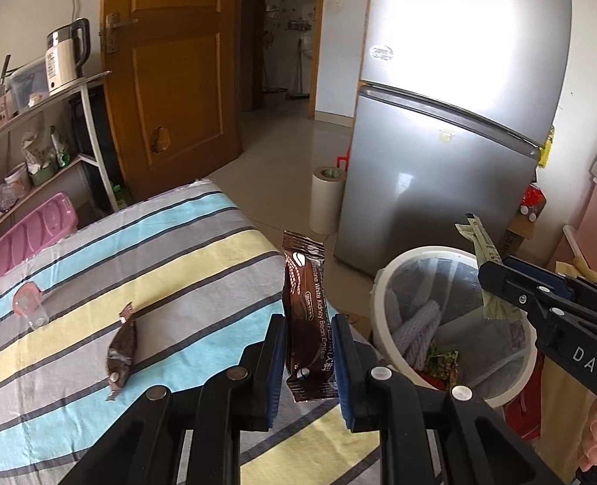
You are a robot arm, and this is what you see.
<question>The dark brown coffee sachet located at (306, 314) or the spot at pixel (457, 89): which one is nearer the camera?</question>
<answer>The dark brown coffee sachet located at (306, 314)</answer>
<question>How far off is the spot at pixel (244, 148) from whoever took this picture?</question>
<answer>178 cm</answer>
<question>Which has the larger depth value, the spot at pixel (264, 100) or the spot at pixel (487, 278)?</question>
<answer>The spot at pixel (264, 100)</answer>
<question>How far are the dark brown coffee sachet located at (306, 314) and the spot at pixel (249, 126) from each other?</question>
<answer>238 cm</answer>
